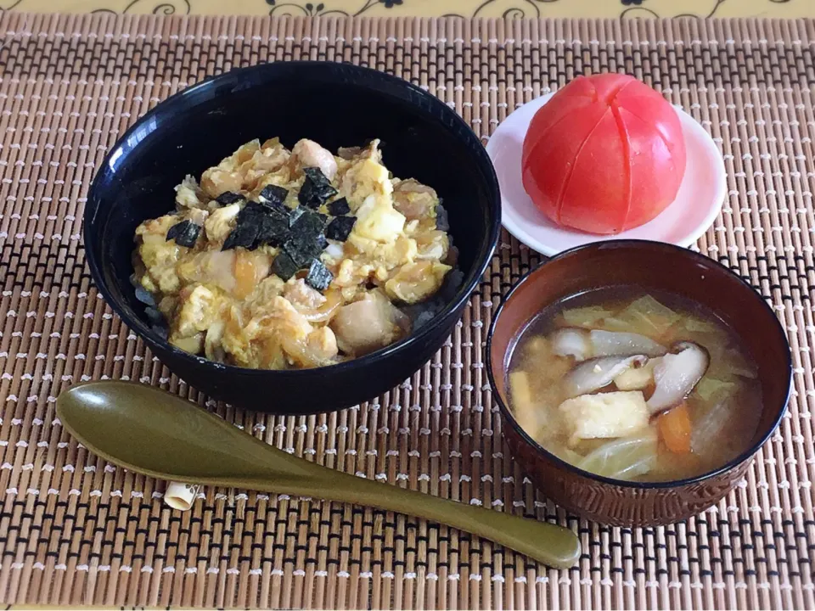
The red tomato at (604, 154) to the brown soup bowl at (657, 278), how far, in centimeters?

roughly 6cm

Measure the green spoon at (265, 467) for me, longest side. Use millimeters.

roughly 196mm

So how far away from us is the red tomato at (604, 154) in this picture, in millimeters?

roughly 484mm

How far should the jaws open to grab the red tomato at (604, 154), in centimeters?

roughly 7cm

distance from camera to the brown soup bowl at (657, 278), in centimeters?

roughly 45cm

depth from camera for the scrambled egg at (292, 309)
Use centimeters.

roughly 43cm

